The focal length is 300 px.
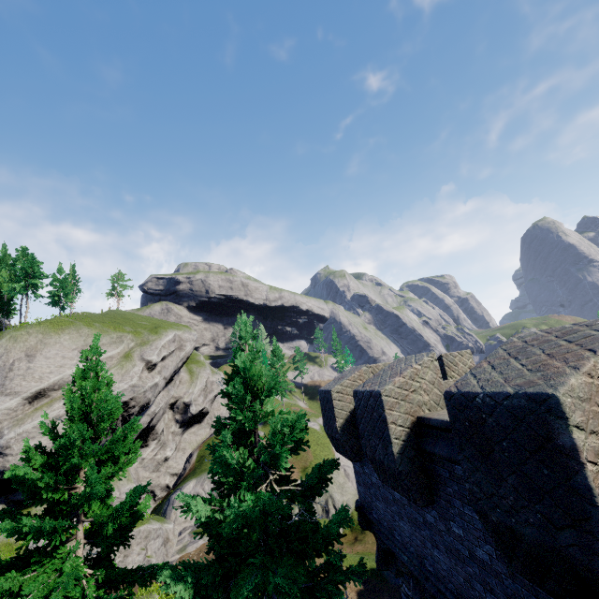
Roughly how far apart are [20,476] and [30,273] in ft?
157

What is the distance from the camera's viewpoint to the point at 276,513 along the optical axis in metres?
7.05

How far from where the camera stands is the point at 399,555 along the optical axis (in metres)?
6.19

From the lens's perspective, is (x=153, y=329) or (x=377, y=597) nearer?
(x=377, y=597)

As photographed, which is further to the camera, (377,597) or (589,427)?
(377,597)

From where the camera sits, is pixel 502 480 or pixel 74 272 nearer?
pixel 502 480

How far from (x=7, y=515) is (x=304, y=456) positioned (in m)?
43.7

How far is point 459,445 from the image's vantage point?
3256 millimetres

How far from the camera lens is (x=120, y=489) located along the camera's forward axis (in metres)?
35.3

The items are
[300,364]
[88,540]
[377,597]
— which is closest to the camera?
[88,540]

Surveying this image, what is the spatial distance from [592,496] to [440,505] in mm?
3088

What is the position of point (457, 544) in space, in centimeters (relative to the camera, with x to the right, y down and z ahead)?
(224, 348, 425)

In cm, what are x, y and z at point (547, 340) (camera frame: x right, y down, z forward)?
(259, 43, 313)

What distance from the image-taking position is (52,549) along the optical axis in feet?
29.1

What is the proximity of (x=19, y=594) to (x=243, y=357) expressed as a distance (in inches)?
329

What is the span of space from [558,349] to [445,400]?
1177 mm

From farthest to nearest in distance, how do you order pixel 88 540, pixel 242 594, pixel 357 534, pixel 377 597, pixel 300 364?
1. pixel 300 364
2. pixel 357 534
3. pixel 377 597
4. pixel 88 540
5. pixel 242 594

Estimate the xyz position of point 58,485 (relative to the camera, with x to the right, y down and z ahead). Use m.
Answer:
(-7.23, 5.57, 8.98)

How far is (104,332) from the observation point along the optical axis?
37.6 m

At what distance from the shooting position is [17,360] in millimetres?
30000

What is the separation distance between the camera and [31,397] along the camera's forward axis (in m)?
28.8

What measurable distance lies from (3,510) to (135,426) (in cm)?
395

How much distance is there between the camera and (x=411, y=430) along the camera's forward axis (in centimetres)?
493
